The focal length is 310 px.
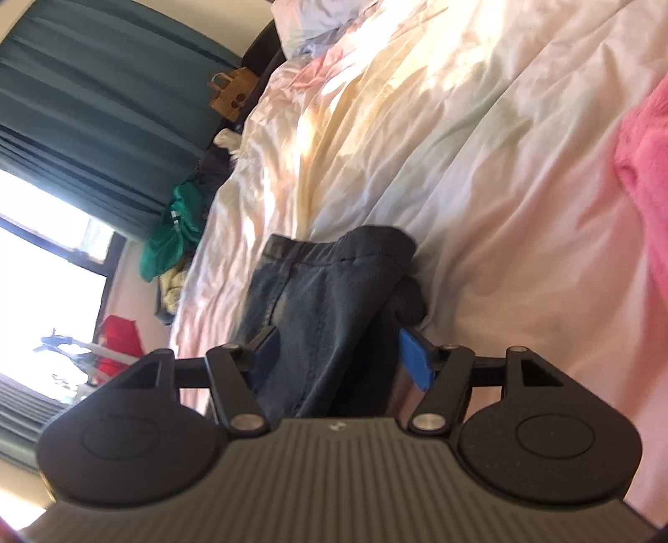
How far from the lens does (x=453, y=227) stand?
0.20m

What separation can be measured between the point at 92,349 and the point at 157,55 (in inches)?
65.78

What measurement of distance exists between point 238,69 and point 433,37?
147.3cm

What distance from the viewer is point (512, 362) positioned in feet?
0.26

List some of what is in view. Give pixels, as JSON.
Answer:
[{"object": "pink garment", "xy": [643, 167]}]

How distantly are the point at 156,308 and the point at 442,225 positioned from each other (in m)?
1.59

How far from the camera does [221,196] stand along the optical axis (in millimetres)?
655

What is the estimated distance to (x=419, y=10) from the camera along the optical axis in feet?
1.21

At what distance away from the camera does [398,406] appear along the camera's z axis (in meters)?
0.19

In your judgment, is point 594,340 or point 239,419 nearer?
point 239,419

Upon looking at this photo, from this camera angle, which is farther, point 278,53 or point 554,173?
point 278,53

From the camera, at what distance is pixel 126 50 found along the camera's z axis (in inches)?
47.68

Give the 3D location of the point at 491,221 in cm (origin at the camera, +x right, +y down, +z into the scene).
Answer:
(9.8, -2.5, 18.3)

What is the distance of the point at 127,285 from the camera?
150.2 centimetres

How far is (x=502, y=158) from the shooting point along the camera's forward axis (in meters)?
0.19

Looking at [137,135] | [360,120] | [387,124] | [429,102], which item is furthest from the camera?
[137,135]

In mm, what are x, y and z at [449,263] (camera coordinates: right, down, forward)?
(74, 3, 200)

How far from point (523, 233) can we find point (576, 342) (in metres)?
0.07
